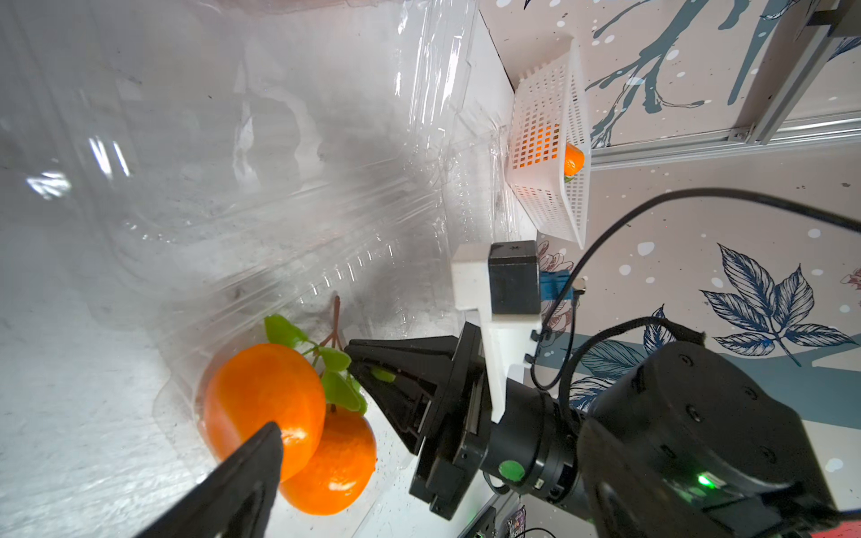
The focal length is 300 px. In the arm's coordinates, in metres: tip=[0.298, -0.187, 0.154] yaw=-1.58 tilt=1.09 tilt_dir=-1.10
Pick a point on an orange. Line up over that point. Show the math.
Orange: at (264, 387)
Spot straight below the gripper: (266, 375)
Offset right in the picture ≈ -0.002 m
Offset up in the picture ≈ -0.004 m
Picture right, in the arm's axes = (cos(yaw), sin(yaw)) = (cos(-1.58), sin(-1.58)) = (-0.009, -1.000)
Picture up, in the arm's axes = (-sin(yaw), cos(yaw)) = (1.000, -0.009)
Move = offset right × picture right + offset up × picture up = -0.002 × (-0.009, -1.000) + (-0.004) × (1.000, -0.009) = (-0.004, 0.002) m
Target = tip + move = (0.298, -0.187) + (-0.004, 0.002) = (0.294, -0.185) m
Distance to move = √((-0.004)² + 0.002²) = 0.004 m
Lined up already (within 0.02 m)? 0.004 < 0.02, so yes
